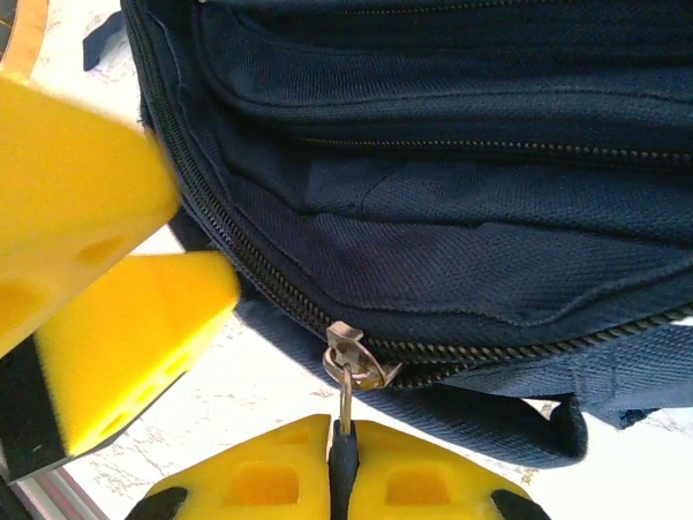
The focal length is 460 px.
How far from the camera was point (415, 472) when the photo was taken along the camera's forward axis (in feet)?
0.229

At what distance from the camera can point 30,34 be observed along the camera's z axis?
0.355 meters

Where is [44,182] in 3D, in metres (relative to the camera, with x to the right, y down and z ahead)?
(-0.035, -0.009, 0.052)

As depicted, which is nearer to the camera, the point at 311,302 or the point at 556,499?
the point at 311,302

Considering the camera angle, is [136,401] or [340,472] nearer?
[340,472]

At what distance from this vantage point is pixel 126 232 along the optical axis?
0.200 ft

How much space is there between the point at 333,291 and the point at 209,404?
16.4 cm

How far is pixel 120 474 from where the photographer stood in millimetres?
263

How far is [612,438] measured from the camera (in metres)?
0.148

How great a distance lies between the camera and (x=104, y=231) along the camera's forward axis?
57 mm

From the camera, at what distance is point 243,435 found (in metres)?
0.220

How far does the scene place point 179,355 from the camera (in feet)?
0.401

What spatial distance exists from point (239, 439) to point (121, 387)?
0.387 feet

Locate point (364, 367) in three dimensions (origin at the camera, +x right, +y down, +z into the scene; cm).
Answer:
(0.4, 2.2, 9.3)

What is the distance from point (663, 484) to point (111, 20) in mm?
391

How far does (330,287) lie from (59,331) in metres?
0.078

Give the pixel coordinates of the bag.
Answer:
(454, 218)

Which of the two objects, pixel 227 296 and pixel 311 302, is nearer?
pixel 311 302
